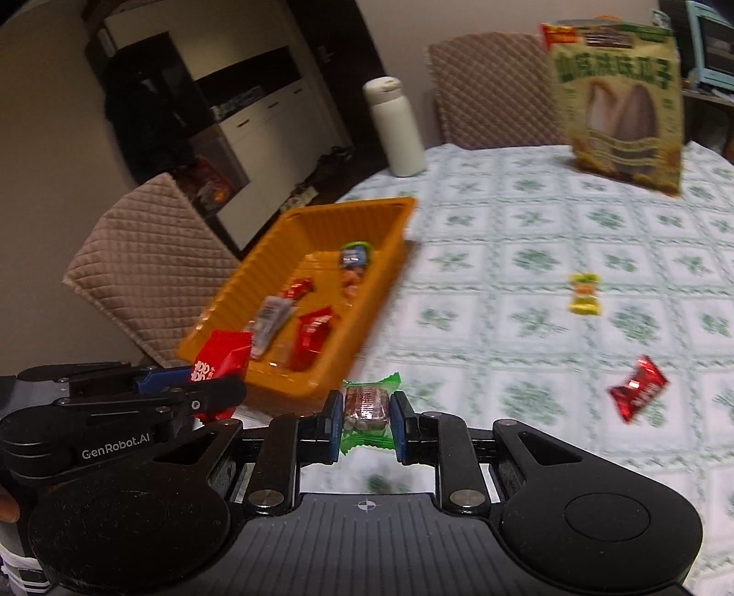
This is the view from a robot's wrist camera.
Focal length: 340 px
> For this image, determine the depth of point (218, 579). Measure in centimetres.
3.6
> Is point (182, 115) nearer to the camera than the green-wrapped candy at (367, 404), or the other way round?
green-wrapped candy at (367, 404)
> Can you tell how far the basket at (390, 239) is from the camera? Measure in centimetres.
34.9
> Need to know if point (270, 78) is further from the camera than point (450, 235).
Yes
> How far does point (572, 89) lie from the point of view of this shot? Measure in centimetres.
32.7
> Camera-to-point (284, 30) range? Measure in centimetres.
215.0
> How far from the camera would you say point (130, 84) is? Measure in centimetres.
137.7
